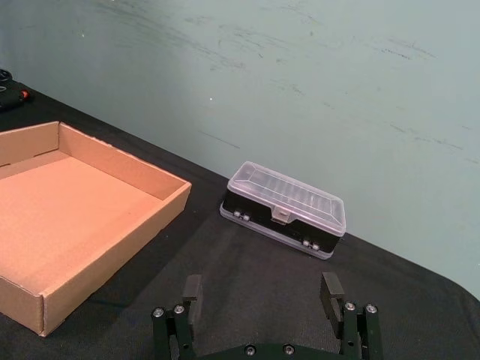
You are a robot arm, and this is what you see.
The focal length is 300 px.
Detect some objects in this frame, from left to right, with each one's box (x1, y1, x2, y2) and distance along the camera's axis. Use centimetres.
1. brown cardboard box: [0, 122, 190, 336]; 31.0 cm
2. clear plastic storage box: [220, 162, 346, 259]; 35.6 cm

